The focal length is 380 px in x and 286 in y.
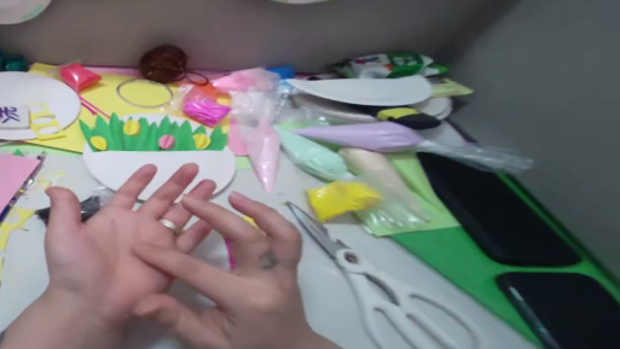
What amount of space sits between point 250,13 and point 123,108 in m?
0.239

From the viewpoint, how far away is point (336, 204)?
446mm

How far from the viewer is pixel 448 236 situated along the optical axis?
50.8cm

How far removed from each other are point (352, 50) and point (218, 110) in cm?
24.4

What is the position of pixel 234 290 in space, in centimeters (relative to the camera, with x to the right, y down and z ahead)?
(-3.7, 8.7, 23.1)

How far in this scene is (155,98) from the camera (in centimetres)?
49.3

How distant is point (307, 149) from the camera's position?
50.3cm

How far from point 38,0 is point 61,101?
16.3 cm

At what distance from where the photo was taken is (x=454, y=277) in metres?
0.471

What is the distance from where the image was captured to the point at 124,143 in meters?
0.411

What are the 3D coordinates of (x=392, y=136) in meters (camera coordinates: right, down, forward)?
(0.078, -0.056, 0.518)

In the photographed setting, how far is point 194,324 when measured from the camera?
0.743ft

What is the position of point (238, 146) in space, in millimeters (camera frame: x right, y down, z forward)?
(-72, -44, 487)

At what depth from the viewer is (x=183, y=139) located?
45.3cm

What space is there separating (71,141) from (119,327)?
0.274 metres

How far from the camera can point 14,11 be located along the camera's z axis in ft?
1.178
